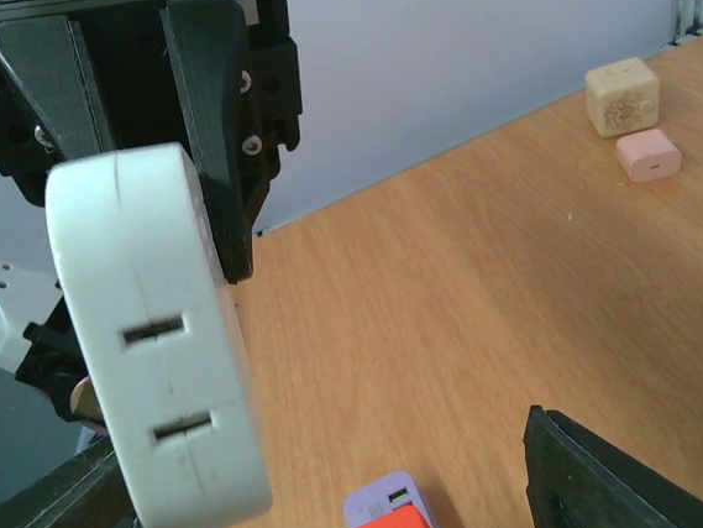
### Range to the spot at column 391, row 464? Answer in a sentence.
The estimated depth of the spot at column 391, row 464 from the camera is 34.7 centimetres.

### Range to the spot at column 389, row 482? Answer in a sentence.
The estimated depth of the spot at column 389, row 482 from the camera is 30.6 centimetres.

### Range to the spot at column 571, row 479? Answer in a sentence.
The estimated depth of the spot at column 571, row 479 from the camera is 7.5 centimetres.

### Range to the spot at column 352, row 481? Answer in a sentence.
The estimated depth of the spot at column 352, row 481 from the camera is 34.8 centimetres.

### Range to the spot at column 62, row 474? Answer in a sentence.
The estimated depth of the spot at column 62, row 474 from the camera is 6.5 centimetres.

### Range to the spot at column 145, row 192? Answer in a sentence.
The estimated depth of the spot at column 145, row 192 from the camera is 5.8 centimetres.

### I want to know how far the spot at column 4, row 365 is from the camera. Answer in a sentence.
In camera coordinates, the spot at column 4, row 365 has a depth of 34.6 centimetres.

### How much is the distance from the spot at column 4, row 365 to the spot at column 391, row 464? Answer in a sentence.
Measured point to point, the spot at column 4, row 365 and the spot at column 391, row 464 are 28.9 centimetres apart.

